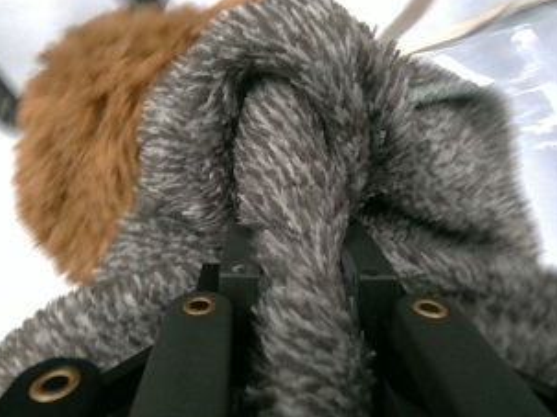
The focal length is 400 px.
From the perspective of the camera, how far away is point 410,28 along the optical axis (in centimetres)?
28.4

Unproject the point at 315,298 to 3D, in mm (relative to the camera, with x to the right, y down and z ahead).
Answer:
(7, 17, 74)

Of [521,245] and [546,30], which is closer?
[521,245]

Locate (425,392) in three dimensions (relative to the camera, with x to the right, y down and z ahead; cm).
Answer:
(2.1, 2.6, 5.8)

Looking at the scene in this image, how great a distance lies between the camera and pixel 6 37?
1.012 ft

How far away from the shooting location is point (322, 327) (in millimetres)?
72

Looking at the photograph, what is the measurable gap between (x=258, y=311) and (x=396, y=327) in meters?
0.025

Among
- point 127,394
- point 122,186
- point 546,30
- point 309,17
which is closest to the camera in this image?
point 127,394

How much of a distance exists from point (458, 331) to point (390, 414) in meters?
0.018

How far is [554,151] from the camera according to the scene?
0.770ft

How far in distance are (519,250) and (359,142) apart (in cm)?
4.8

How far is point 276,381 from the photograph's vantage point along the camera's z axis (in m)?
0.069

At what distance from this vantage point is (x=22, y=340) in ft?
0.270

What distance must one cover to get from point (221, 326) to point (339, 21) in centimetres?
6.7

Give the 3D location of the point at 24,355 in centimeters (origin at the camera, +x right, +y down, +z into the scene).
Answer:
(-5.4, 3.1, 8.0)

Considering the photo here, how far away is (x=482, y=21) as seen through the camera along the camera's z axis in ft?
0.924

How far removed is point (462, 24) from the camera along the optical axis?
28.1 cm

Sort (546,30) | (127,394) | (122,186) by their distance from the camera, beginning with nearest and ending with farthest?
(127,394) → (122,186) → (546,30)

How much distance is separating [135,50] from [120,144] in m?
0.046

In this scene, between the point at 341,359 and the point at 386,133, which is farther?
the point at 386,133

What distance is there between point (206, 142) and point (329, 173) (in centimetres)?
2.9

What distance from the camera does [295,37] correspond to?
0.083 meters

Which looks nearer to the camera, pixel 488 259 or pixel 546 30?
pixel 488 259
